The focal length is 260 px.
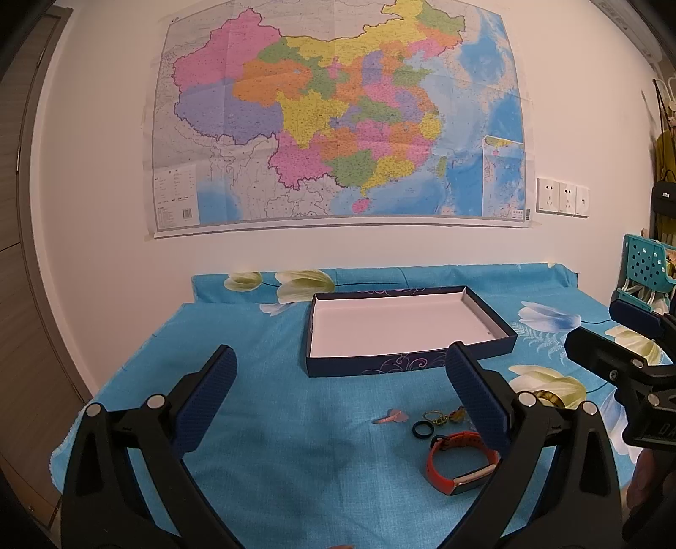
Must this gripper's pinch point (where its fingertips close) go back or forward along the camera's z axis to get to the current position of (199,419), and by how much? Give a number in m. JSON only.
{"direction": "back", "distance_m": 0.061}

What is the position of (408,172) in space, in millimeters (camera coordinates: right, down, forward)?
(139, -202, 488)

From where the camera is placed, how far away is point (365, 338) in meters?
0.380

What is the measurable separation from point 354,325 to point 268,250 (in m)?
0.254

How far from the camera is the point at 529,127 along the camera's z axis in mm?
440

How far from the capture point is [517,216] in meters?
0.515

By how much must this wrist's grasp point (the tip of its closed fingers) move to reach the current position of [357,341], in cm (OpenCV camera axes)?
(2.6, 6.7, 24.5)

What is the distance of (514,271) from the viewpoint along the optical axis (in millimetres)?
536

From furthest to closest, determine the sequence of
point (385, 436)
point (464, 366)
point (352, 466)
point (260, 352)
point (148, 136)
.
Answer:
point (148, 136) > point (260, 352) > point (385, 436) > point (352, 466) > point (464, 366)

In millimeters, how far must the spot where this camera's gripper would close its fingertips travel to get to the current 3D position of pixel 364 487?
150

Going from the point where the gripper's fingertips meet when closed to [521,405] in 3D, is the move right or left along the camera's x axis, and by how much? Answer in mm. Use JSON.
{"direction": "right", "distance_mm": 56}

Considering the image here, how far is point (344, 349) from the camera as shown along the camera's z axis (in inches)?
13.97

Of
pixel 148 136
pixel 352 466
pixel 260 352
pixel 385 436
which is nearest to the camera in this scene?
pixel 352 466

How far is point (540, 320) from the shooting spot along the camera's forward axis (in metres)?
0.371

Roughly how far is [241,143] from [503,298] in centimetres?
63.7

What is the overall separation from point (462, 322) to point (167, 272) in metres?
0.670

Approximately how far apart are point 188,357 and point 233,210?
321mm

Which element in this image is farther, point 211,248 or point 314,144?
point 211,248

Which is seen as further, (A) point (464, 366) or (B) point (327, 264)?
(B) point (327, 264)

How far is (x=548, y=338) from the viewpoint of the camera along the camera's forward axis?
0.322 meters

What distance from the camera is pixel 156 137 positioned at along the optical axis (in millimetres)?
446

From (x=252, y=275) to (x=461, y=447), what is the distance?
1.623 ft

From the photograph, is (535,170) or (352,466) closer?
(352,466)

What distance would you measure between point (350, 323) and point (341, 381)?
5.19 inches

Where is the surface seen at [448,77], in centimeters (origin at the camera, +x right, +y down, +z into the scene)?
(23.6, -42.4, 41.2)

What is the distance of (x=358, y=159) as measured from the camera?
1.576 ft

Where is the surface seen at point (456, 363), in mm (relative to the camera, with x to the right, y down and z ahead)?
(49, 38, 97)
